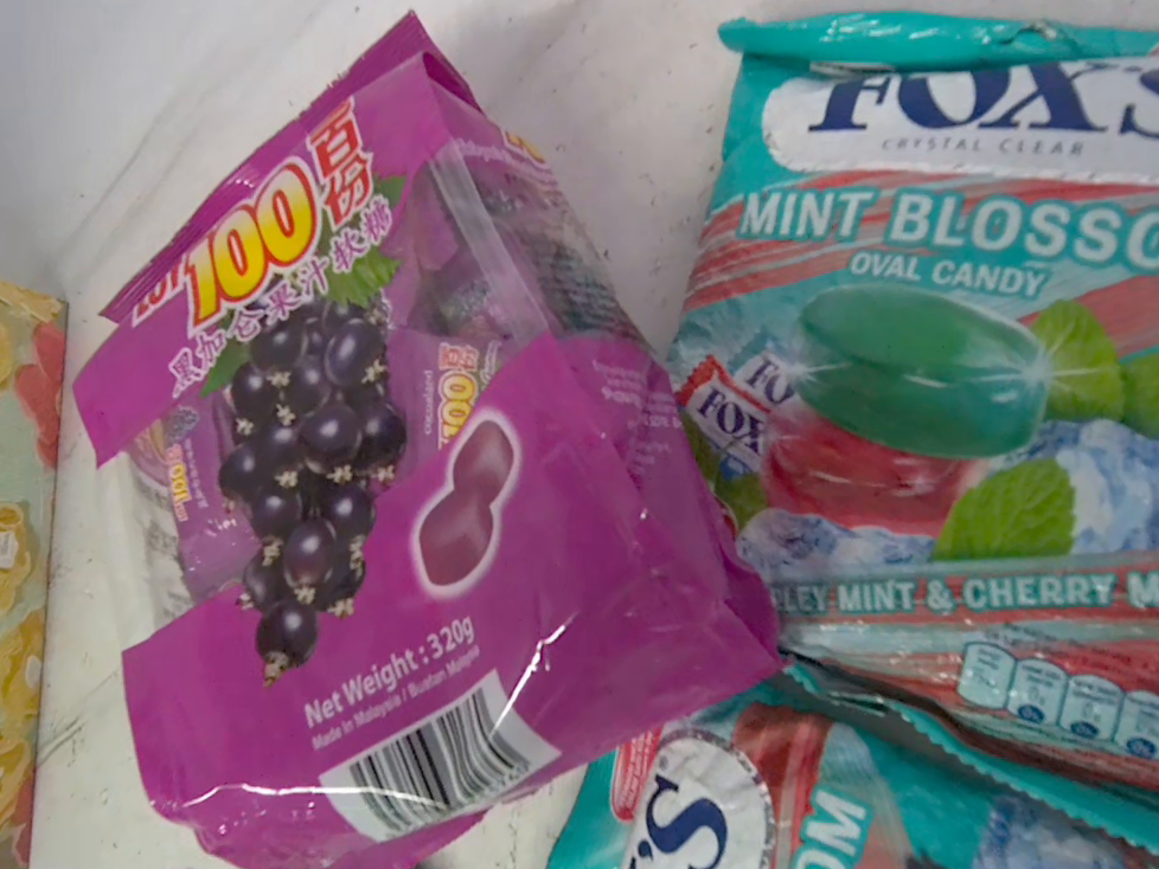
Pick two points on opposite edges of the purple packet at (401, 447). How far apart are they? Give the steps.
Physical span ≈ 14.0 cm
Endpoints: (133, 594), (629, 323)
Span in pixels = sqrt((629 - 133)^2 + (594 - 323)^2) = 565 px
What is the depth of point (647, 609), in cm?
14.7
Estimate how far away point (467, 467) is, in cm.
16.8
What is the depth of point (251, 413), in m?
0.195
